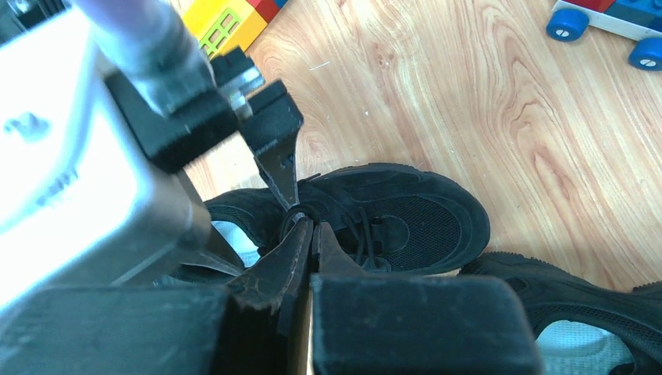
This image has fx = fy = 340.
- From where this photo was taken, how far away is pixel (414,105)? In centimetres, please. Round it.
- 32 centimetres.
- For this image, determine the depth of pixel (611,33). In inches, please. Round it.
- 11 inches.
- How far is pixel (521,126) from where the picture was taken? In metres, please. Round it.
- 0.29 metres.
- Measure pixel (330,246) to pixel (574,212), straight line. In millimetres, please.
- 272 millimetres.
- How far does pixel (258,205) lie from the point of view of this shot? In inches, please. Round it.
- 11 inches.
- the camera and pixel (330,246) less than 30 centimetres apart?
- Yes.
